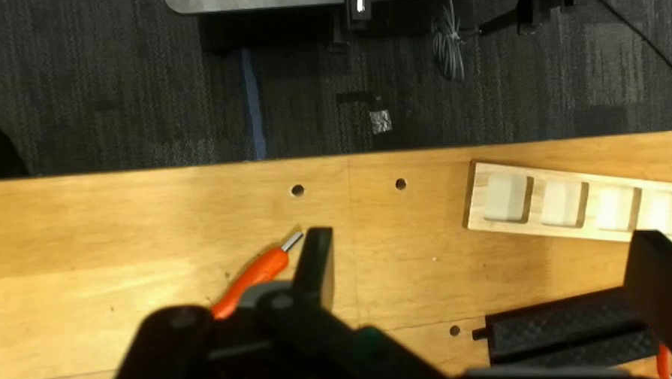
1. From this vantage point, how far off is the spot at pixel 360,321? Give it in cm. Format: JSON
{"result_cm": 44.2}
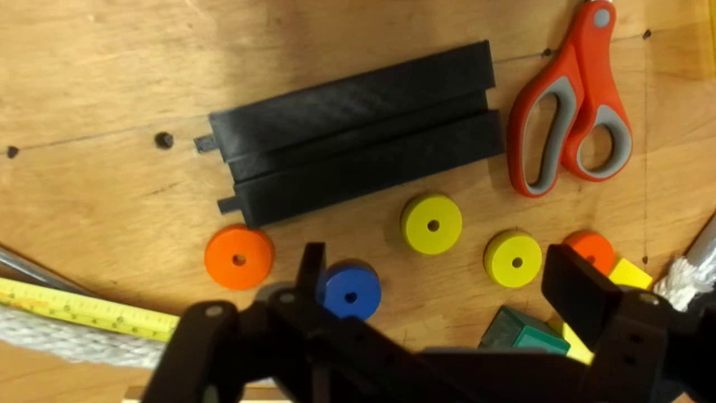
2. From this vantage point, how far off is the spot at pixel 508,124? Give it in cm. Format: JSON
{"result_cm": 24.7}
